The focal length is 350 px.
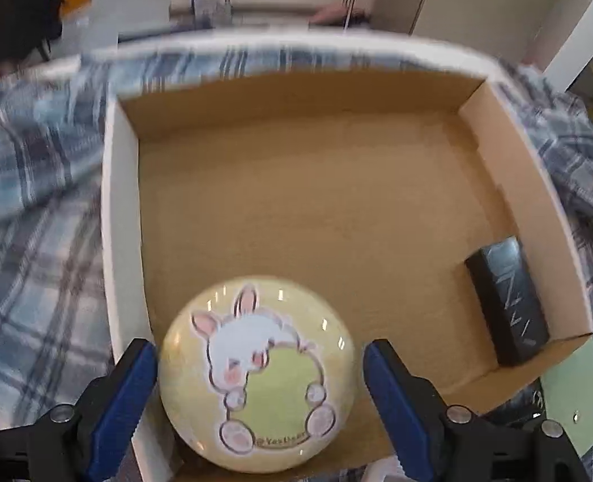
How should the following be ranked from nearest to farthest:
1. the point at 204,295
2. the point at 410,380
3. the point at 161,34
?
the point at 410,380 < the point at 204,295 < the point at 161,34

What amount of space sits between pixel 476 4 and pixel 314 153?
121.0 centimetres

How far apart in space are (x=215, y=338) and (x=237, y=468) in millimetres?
46

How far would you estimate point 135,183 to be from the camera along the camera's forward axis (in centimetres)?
16.3

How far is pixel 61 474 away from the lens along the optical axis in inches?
1.76

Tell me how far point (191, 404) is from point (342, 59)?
0.836ft

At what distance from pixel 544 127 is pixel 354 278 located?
225 millimetres

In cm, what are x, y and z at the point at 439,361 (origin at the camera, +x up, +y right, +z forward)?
(-6.2, 7.7, 16.5)

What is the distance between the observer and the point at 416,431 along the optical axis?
73 mm

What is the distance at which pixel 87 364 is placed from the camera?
13.8cm

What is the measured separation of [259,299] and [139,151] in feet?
0.397

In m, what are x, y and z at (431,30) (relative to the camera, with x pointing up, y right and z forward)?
(0.755, 0.506, 1.020)

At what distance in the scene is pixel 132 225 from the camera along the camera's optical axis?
151 mm

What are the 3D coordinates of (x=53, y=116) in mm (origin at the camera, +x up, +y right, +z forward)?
(83, -154, 174)

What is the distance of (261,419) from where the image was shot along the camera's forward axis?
0.332ft

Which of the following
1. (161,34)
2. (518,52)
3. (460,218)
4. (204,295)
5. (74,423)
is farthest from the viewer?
(161,34)

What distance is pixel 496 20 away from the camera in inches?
36.42

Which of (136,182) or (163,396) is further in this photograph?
(136,182)

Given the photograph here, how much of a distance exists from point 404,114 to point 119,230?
0.627 feet

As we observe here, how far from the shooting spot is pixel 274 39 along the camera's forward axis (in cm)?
24.8

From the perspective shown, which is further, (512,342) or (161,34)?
(161,34)

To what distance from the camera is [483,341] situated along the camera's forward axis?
17.3 cm

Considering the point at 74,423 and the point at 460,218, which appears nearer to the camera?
the point at 74,423
